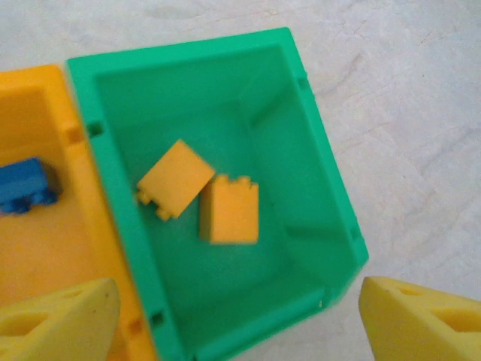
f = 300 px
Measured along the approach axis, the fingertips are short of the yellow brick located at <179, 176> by 0.10 m.
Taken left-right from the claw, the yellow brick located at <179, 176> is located 0.04 m left.
